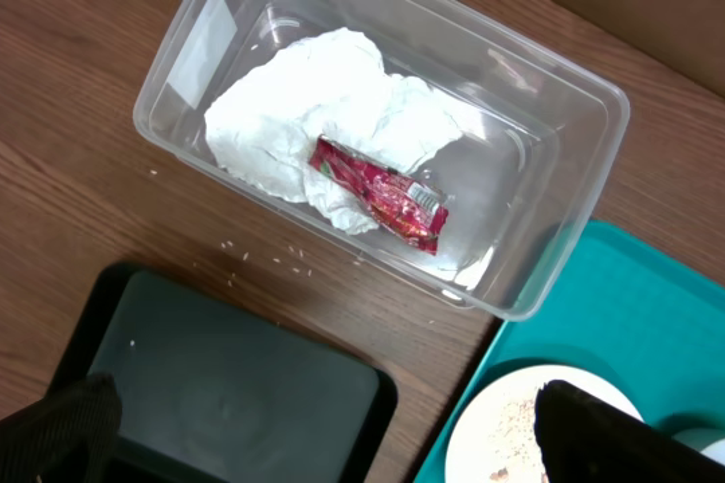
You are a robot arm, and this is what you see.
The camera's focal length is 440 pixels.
### How far are the gripper fingertips from the plate at x=494, y=430, in centimeters?
35.9 centimetres

